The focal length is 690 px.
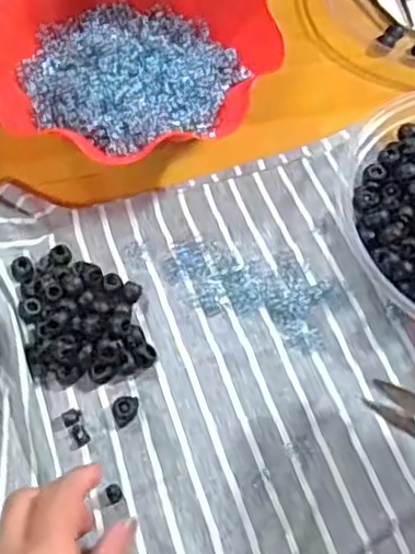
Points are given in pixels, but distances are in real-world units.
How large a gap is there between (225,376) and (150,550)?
0.111 metres

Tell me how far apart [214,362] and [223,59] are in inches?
9.00

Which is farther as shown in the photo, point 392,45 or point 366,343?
point 392,45

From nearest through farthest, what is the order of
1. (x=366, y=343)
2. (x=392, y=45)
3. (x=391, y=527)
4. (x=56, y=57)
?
(x=391, y=527) → (x=366, y=343) → (x=56, y=57) → (x=392, y=45)

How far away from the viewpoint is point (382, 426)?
1.457 ft

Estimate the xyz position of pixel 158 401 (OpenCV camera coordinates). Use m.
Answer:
(-0.032, 0.076, 0.437)

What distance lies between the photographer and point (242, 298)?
0.472 m

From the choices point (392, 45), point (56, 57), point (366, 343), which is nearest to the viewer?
point (366, 343)

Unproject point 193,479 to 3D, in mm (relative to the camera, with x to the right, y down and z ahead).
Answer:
(-10, 118, 423)

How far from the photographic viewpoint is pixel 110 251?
48.1 cm

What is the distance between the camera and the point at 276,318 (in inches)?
18.36

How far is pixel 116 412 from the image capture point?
42.9cm

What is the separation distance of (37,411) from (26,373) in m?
0.024

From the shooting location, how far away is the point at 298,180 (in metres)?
0.515

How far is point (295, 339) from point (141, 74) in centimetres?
21.8

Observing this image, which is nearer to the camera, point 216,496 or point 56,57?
point 216,496

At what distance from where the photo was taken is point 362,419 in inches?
17.54

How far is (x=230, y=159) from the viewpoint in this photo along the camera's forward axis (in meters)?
0.523

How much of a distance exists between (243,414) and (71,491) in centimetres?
12.7

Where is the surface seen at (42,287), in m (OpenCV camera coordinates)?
(-0.112, 0.007, 0.459)

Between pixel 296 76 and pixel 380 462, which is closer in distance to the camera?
pixel 380 462

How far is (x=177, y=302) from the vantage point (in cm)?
46.8

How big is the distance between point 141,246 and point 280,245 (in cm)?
9.8
